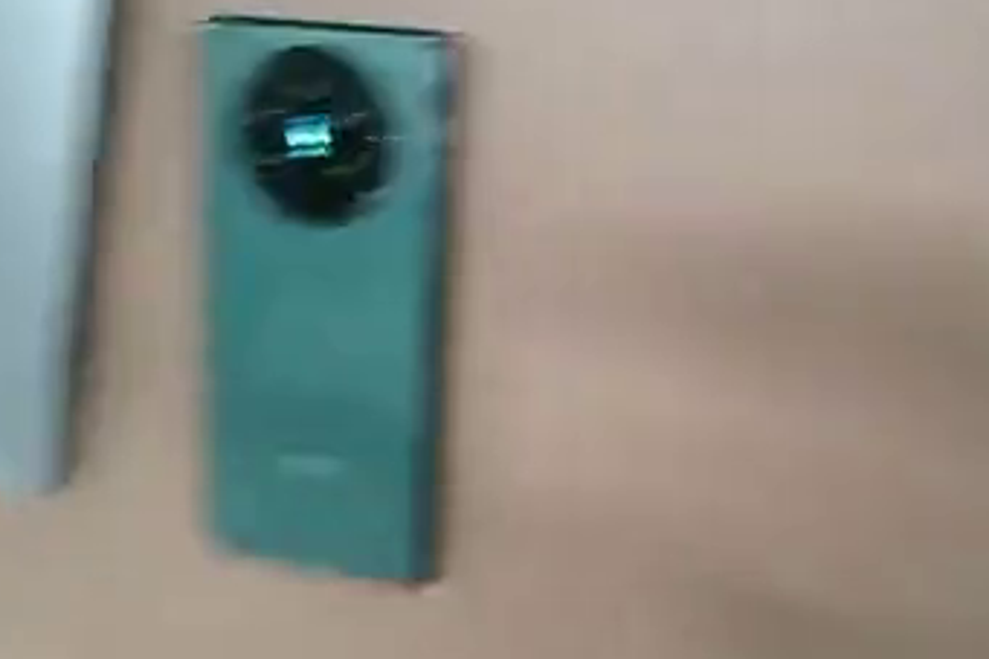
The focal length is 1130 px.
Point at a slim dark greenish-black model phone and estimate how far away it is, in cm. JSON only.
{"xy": [326, 114], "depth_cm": 29.8}
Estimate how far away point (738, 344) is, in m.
0.301
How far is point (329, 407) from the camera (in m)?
0.321
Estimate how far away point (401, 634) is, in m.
0.349
